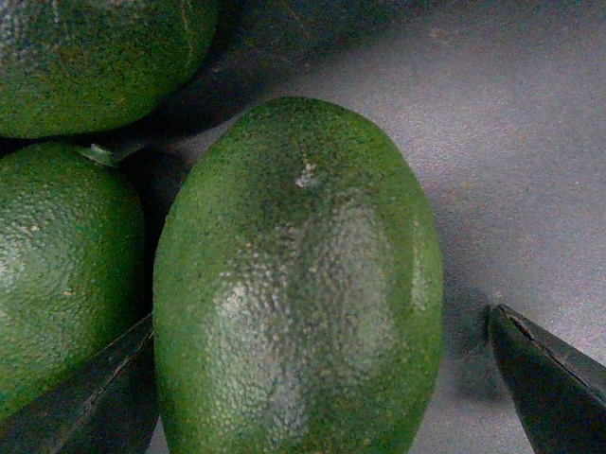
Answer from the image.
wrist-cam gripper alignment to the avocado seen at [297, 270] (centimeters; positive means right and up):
-1, 3
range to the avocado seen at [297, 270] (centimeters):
6
